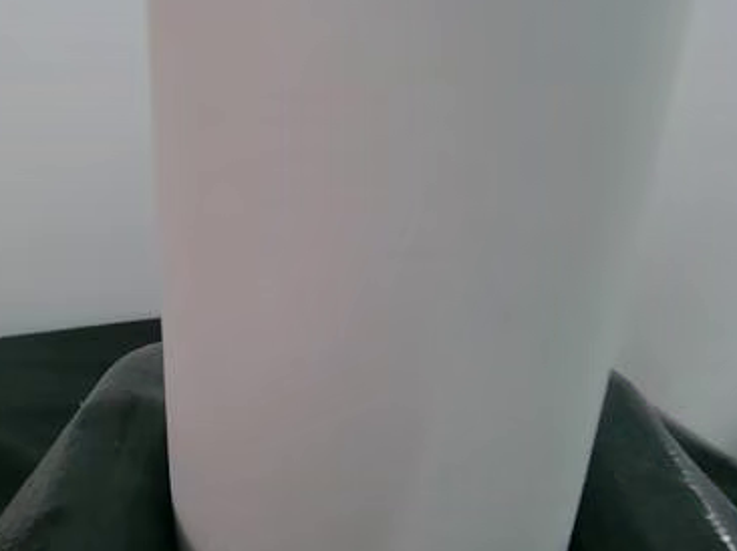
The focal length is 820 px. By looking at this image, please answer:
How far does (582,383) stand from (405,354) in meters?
0.014

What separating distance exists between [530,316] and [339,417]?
1.4 centimetres

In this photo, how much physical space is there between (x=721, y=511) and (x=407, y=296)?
31 millimetres

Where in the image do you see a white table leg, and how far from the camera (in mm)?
(391, 290), 53 mm

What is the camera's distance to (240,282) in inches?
2.15

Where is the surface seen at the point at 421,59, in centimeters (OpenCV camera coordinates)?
(0.3, -1.4, 5.3)

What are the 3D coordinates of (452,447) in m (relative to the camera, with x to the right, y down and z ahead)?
(0.006, 0.012, 0.056)

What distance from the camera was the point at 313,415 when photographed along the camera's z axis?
0.055 meters

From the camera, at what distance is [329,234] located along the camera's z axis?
0.174 ft

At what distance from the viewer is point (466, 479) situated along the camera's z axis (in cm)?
5.6

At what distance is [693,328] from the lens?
83.7 centimetres

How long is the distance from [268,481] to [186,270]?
0.053 ft

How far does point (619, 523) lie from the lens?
0.062m

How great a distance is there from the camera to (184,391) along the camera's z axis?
5.9 centimetres

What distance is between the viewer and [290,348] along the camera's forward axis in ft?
0.178
